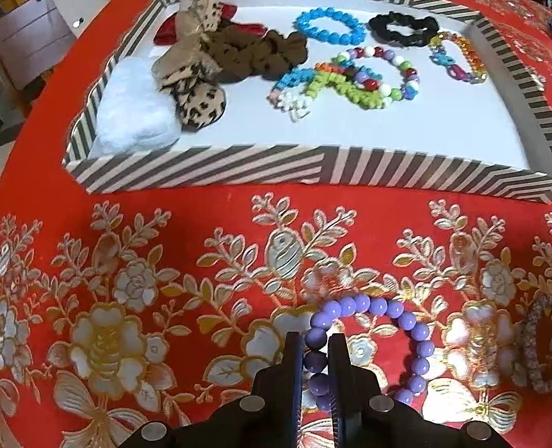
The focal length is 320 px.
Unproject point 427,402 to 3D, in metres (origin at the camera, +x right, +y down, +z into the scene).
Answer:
(0.074, 0.088, 0.126)

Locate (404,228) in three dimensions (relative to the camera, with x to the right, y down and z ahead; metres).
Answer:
(0.071, 0.001, 0.166)

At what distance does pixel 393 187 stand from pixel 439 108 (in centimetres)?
9.0

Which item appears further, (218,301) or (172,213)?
(172,213)

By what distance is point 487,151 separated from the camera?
189 mm

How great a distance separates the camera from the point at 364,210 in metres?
0.172

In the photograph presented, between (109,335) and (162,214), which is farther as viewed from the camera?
(162,214)

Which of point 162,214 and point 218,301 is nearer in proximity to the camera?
point 218,301

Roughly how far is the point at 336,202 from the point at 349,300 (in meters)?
0.056

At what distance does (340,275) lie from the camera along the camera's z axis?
6.14 inches

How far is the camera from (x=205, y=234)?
168 mm

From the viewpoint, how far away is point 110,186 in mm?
176

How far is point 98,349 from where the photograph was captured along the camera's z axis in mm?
143

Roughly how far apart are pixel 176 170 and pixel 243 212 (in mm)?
43

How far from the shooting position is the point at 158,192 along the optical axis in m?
0.180

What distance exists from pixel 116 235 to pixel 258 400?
0.138 meters

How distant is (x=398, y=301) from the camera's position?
0.149 meters

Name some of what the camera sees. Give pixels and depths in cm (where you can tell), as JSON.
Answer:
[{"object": "purple bead bracelet", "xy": [371, 344]}, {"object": "red tabletop", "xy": [369, 220], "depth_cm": 16.9}, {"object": "striped tray", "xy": [317, 169], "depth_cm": 16.1}]
